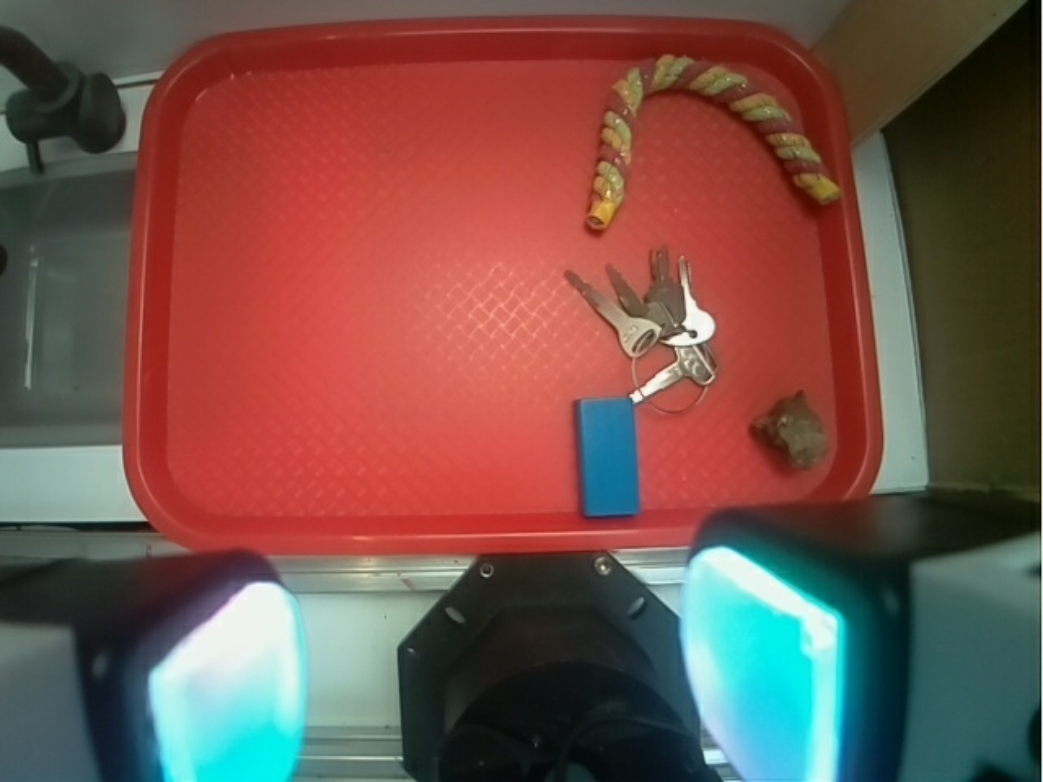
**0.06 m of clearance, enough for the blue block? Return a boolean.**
true

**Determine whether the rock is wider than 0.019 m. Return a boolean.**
true

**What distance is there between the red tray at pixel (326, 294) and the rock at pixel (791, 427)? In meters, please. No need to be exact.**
0.25

